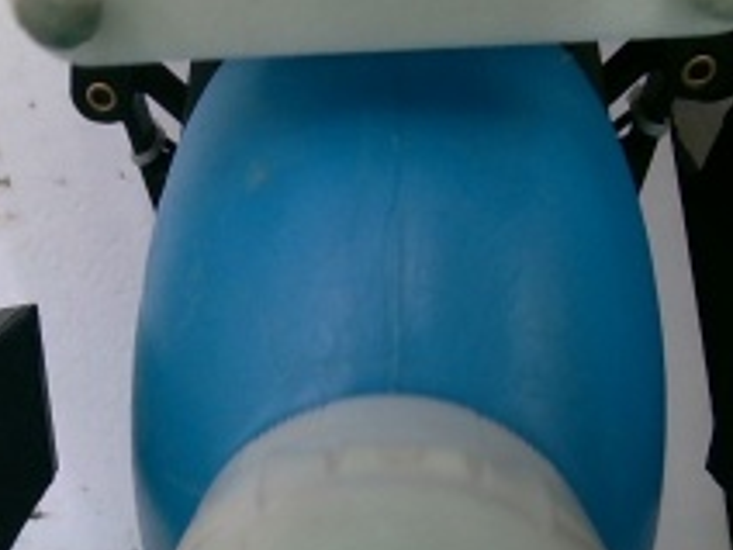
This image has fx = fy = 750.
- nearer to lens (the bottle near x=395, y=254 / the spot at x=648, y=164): the bottle near x=395, y=254
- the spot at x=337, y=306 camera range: 3.4in
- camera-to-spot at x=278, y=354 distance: 3.4in
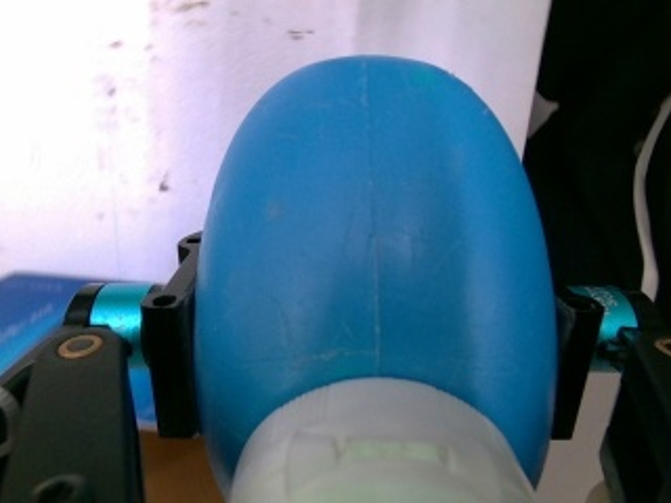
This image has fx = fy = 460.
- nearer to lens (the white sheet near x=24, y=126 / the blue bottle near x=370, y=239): the blue bottle
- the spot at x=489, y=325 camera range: 2.8in
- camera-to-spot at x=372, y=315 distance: 2.7in
